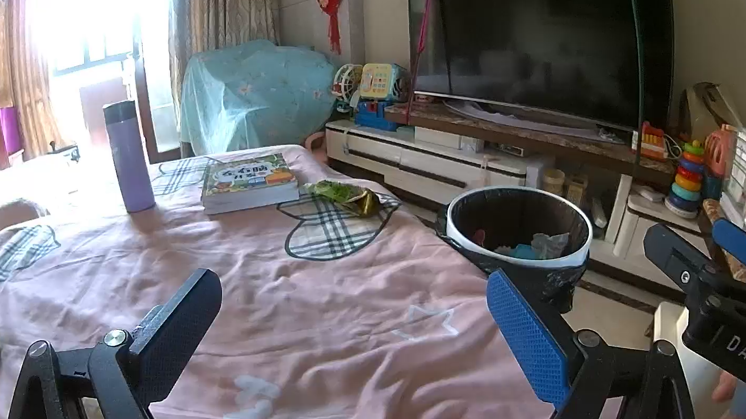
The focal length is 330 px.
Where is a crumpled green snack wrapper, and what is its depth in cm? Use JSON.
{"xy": [348, 194], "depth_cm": 47.6}
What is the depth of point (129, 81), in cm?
294.2
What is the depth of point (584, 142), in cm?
91.8
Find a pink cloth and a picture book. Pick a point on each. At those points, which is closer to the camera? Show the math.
Pink cloth: at (314, 358), depth: about 23.3 cm
Picture book: at (249, 182), depth: about 52.6 cm
Depths: 23.3 < 52.6
Closer to the camera: pink cloth
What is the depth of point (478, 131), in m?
1.18
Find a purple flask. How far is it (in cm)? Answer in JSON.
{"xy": [129, 156], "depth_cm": 46.5}
